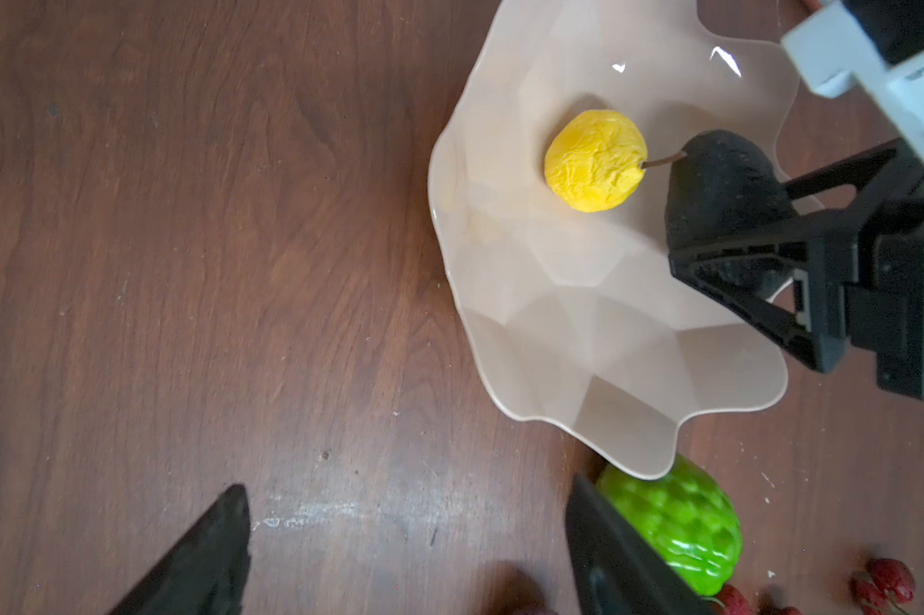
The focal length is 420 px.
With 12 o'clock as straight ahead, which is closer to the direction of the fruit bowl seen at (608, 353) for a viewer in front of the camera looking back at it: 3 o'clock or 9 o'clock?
9 o'clock

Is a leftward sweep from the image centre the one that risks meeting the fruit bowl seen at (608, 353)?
No

